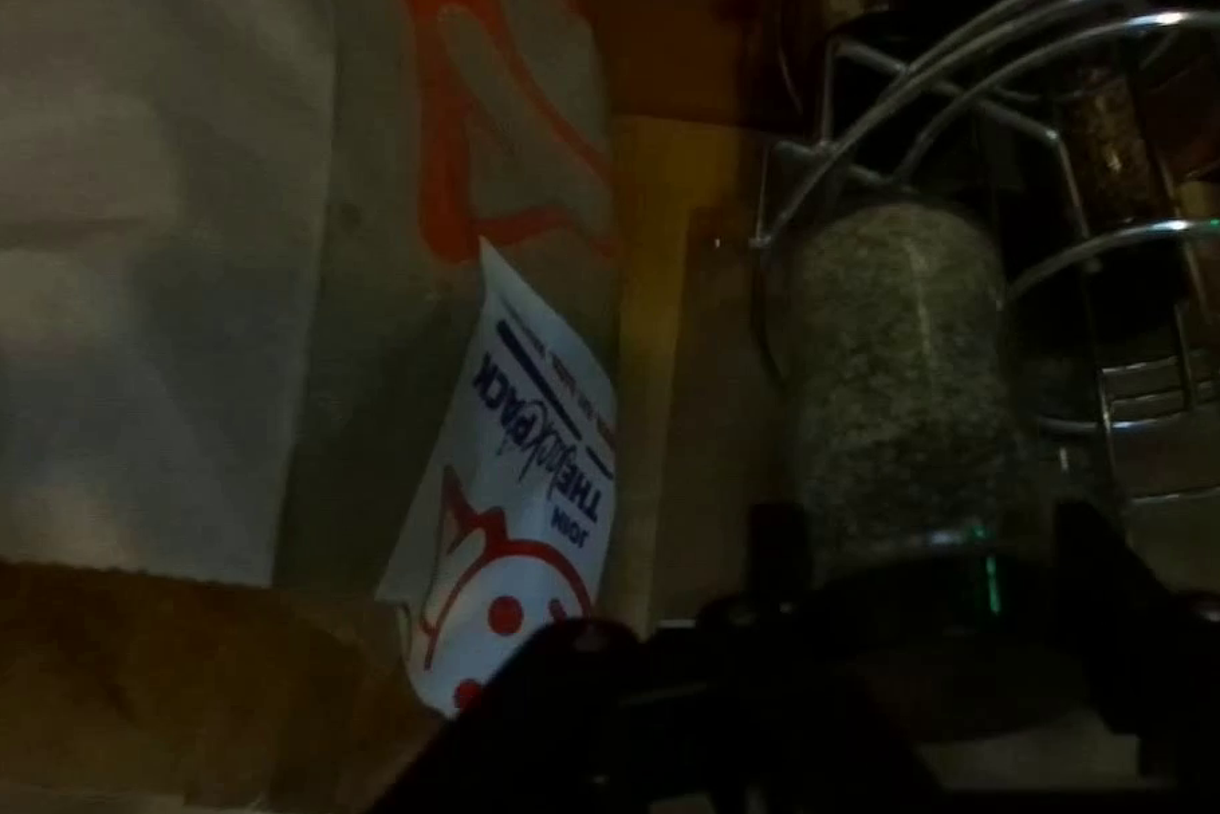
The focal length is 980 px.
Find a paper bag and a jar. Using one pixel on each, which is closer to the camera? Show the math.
Paper bag: pixel (122, 242), depth ≈ 13.1 cm
Jar: pixel (906, 364), depth ≈ 16.2 cm
Compare the depths: 13.1 < 16.2
Answer: paper bag
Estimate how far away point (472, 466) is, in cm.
18.6
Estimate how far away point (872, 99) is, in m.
0.21
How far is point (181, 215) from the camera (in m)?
0.14
